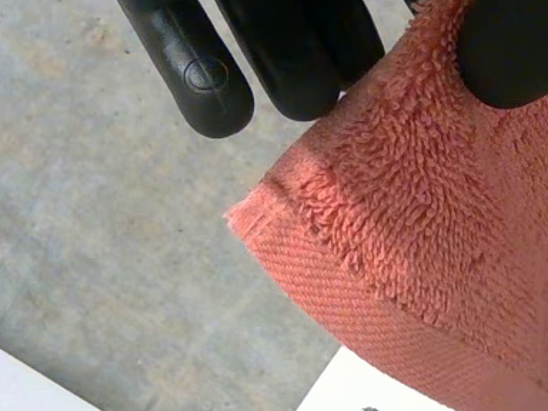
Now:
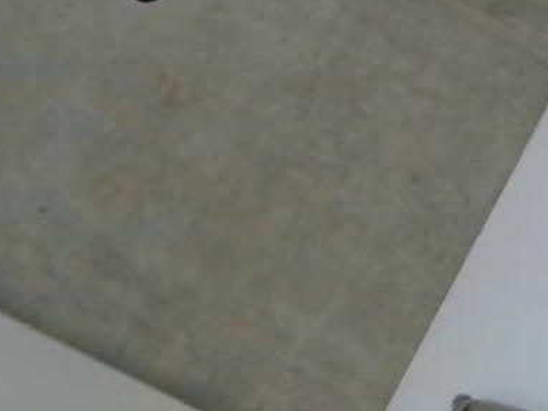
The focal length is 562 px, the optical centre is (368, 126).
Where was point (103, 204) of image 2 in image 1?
[3, 154]
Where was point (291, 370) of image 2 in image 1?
[193, 363]
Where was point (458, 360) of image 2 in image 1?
[375, 370]
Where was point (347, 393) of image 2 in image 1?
[252, 395]
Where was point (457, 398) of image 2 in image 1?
out of view
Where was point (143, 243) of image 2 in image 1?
[44, 203]
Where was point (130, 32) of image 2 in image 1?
out of view
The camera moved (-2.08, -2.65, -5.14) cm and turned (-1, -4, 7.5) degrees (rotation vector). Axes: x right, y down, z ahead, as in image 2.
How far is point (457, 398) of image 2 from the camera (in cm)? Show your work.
In image 1: out of view, so can't triangulate
Depth ~ 44.4 cm
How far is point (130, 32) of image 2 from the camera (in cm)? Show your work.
In image 1: out of view, so can't triangulate
Depth ~ 64.7 cm
